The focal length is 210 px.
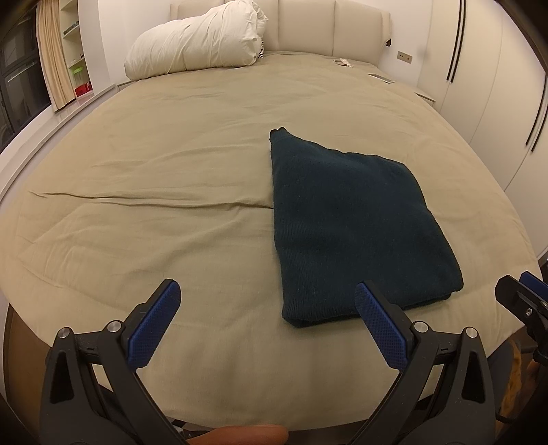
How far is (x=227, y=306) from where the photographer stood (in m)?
0.199

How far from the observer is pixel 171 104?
56.7 cm

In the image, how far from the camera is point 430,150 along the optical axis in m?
0.414

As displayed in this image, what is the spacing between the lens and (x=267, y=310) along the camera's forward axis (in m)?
0.197

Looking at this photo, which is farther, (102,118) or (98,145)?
(102,118)

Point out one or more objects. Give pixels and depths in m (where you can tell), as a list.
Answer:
- cream padded headboard [329,27]
- round bed [154,191]: 0.306 m

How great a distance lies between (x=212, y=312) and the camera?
195 millimetres

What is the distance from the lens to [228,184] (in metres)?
0.317

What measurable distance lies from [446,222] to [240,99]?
61.6 cm

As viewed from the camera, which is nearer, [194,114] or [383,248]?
[383,248]

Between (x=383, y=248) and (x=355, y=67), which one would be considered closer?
(x=383, y=248)

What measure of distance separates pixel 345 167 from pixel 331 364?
27.9cm

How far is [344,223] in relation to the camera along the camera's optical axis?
0.250 m

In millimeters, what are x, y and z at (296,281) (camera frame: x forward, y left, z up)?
(207, -29, -59)

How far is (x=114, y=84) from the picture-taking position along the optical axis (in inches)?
47.72

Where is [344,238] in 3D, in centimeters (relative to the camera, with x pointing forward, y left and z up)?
(23.7, -8.9, -1.8)

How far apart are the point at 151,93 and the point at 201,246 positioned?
840mm

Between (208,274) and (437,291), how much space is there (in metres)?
0.271
